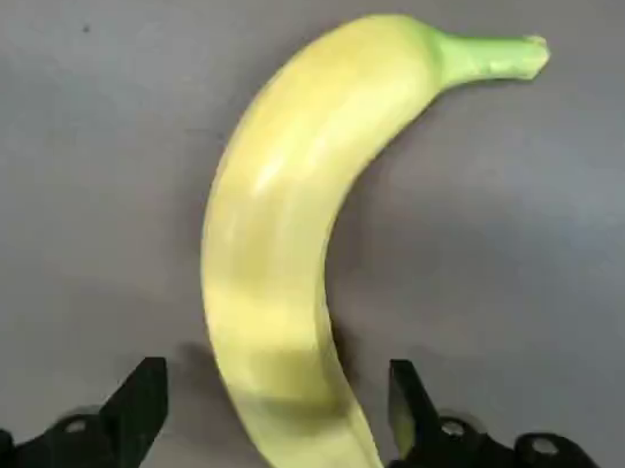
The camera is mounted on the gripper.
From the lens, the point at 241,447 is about 0.164m away.
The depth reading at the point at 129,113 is 0.142m.
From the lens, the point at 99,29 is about 0.137m away.
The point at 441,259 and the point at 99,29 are 0.134m apart.
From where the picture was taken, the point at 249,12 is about 0.138m away.
